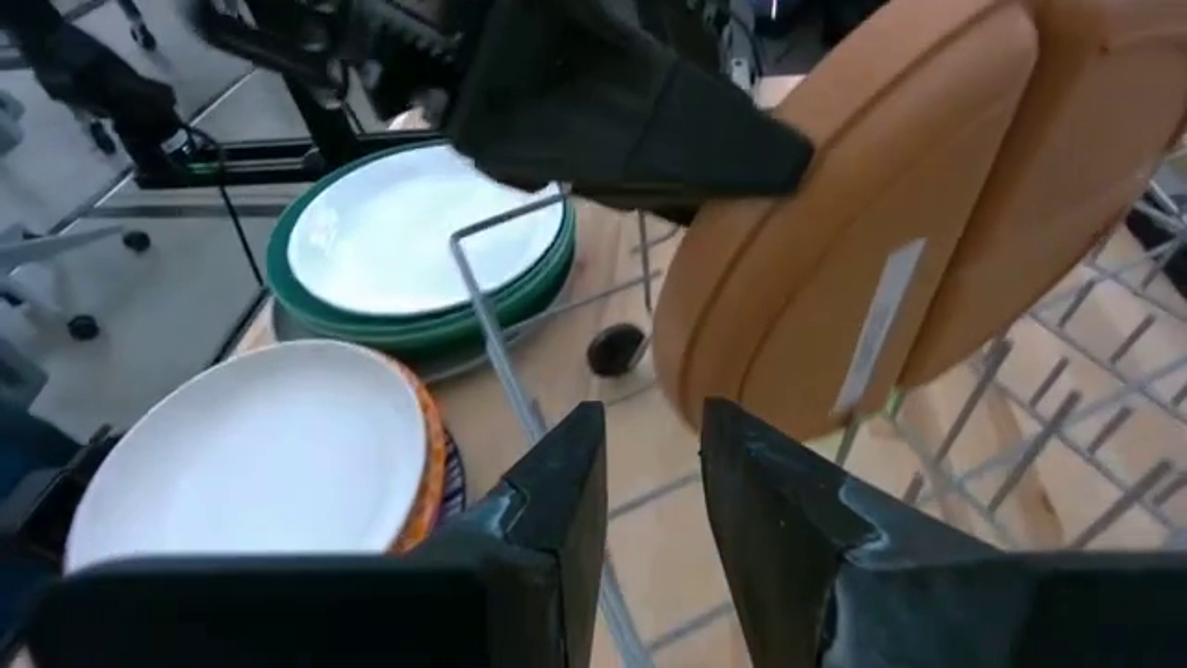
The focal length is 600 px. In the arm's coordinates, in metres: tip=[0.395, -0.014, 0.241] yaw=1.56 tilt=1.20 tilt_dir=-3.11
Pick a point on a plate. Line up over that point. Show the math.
Plate: at (854, 244)
Where the gripper would land: below the image
Error right in the image ~ 0.049 m
Error up in the image ~ 0.042 m
Image right, in the arm's axes = (cos(yaw), sin(yaw)) = (cos(1.56), sin(1.56)) = (0.011, 1.000)
Image up, in the arm's axes = (-sin(yaw), cos(yaw)) = (-1.000, 0.011)
Move = error right * image right + error up * image up = 0.049 * (0.011, 1.000) + 0.042 * (-1.000, 0.011) = (-0.041, 0.049) m
Goal = tip + move = (0.395, -0.014) + (-0.041, 0.049) = (0.354, 0.035) m
Length of the move = sqrt((-0.041)**2 + 0.049**2) = 0.064 m
Already lined up (within 0.02 m)? 0.064 >= 0.02, so no
